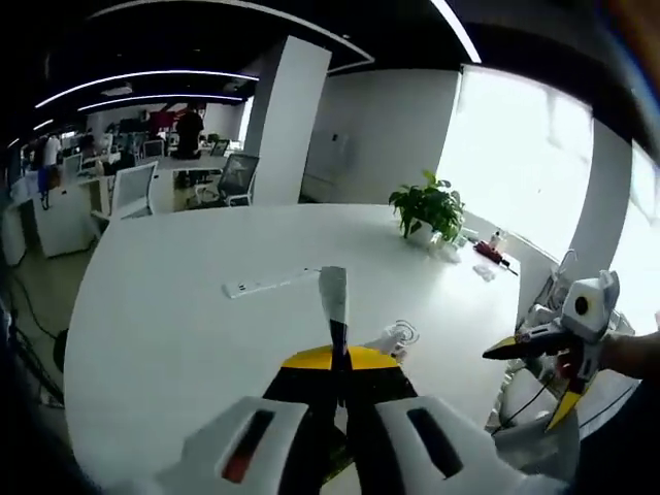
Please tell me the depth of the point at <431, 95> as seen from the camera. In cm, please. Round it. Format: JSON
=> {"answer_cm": 203}
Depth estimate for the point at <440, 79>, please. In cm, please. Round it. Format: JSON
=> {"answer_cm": 187}
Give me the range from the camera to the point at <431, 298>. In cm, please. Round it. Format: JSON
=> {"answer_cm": 62}
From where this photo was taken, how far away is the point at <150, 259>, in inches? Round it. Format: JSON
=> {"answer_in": 18}
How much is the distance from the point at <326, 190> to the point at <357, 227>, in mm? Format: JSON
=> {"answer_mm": 2720}
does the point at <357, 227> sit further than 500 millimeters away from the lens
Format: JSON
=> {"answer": true}
